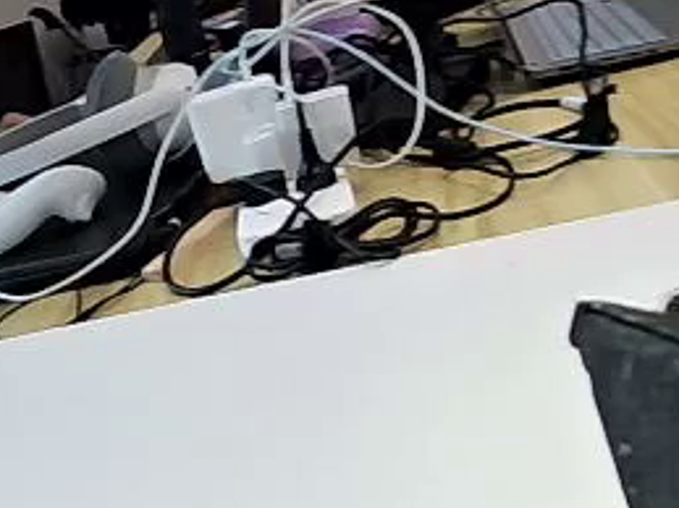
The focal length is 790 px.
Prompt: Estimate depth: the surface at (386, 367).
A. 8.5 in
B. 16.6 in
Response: B

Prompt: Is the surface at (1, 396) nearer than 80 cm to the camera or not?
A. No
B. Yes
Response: B

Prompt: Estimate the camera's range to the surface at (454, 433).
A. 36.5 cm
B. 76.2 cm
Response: A

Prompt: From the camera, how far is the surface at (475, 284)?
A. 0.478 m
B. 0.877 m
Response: A

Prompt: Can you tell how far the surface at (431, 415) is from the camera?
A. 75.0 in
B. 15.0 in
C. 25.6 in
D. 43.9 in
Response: B

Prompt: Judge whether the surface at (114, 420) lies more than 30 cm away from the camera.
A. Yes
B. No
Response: A

